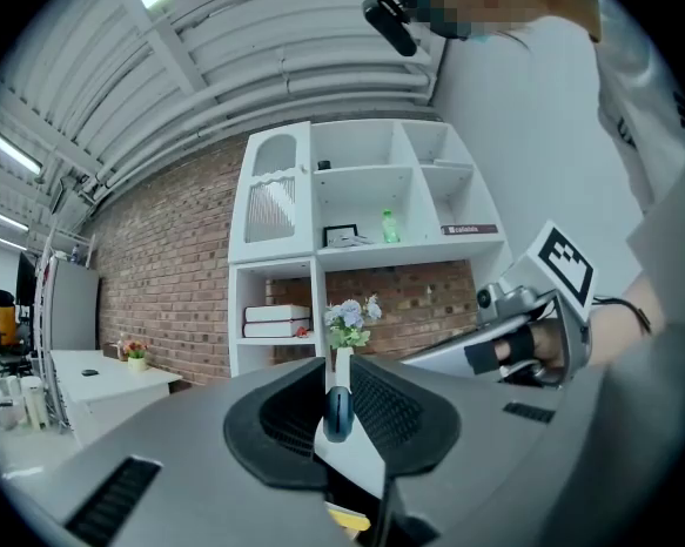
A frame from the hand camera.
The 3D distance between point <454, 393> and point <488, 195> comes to 82.5cm.
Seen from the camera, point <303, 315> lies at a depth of 64.6cm.
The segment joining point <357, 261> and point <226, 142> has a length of 154.1cm.
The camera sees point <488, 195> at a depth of 56.2cm.
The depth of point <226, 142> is 110.6cm.
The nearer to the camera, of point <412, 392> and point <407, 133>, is point <412, 392>.
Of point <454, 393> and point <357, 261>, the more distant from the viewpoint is point <357, 261>.
